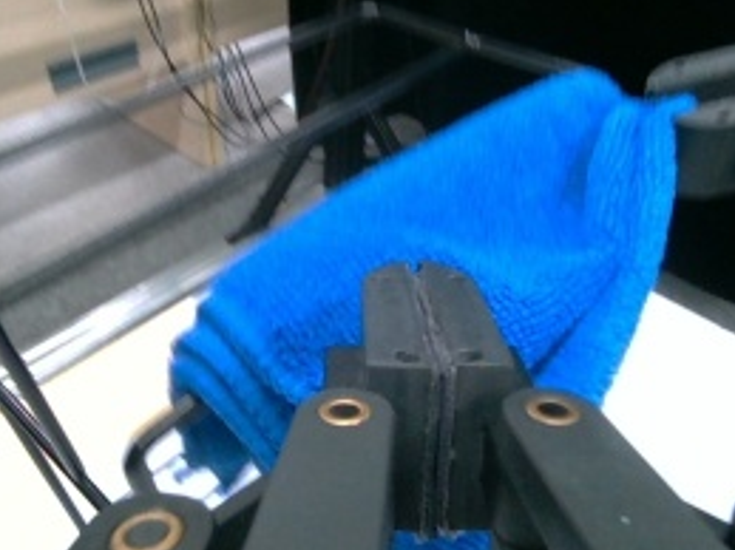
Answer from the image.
Prompt: how far is the surface at (503, 216) from the surface at (146, 182) in real life
Response: About 167 cm.

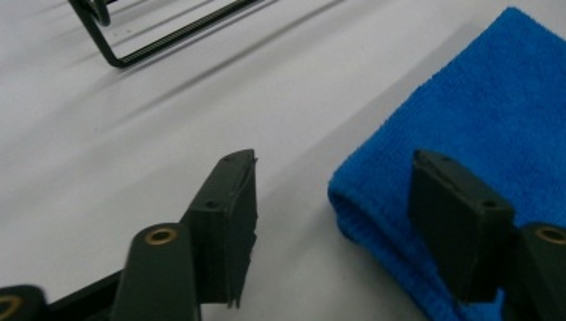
Prompt: how far is the surface at (119, 74) from the surface at (403, 42) in real life
Response: About 14 cm.

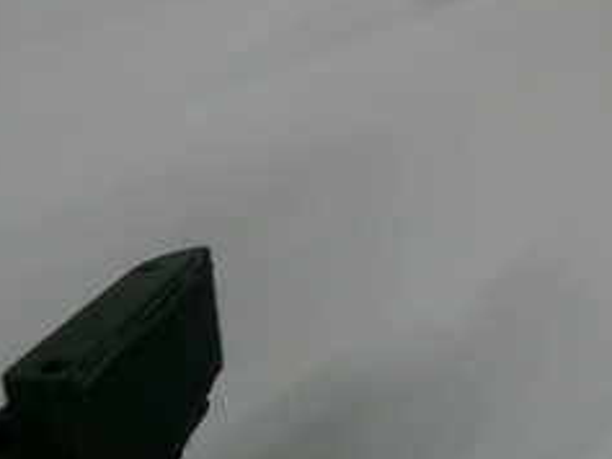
Prompt: how far is the surface at (176, 42) from the surface at (200, 346) in real life
Response: About 16 cm.

